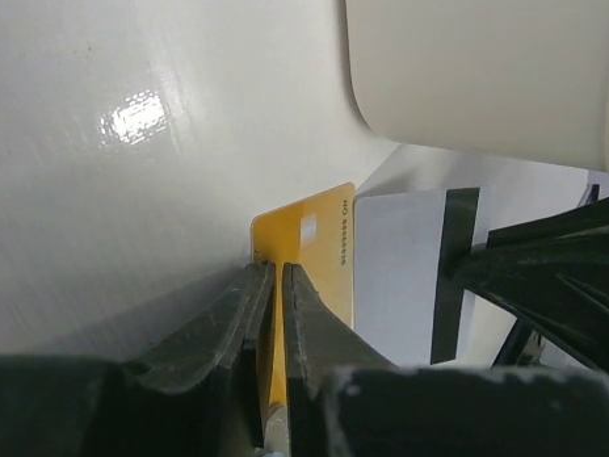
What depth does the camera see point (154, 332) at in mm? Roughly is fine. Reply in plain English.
Point (154, 332) is at a depth of 127 mm.
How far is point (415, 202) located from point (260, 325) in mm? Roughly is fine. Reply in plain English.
The distance of point (415, 202) from point (260, 325) is about 103 mm.
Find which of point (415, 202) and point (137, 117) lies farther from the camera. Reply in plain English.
Of point (415, 202) and point (137, 117), the one with the larger depth is point (415, 202).
